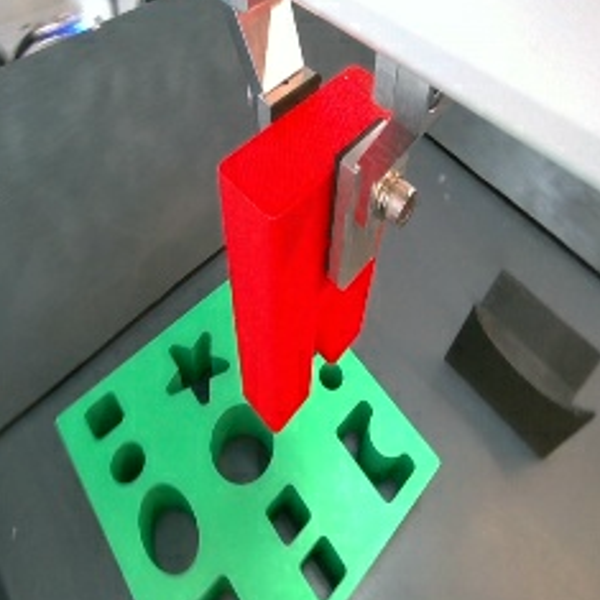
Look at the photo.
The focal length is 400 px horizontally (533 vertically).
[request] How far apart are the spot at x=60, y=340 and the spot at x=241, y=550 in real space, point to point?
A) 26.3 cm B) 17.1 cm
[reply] A)
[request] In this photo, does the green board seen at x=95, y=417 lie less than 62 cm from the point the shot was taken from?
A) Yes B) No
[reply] A)
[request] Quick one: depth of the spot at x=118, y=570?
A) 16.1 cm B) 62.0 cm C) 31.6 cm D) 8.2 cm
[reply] C)
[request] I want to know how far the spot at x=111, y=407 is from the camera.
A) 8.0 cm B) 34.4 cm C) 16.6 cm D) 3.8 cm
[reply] B)
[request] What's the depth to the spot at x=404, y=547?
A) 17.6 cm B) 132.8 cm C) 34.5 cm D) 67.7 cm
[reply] C)
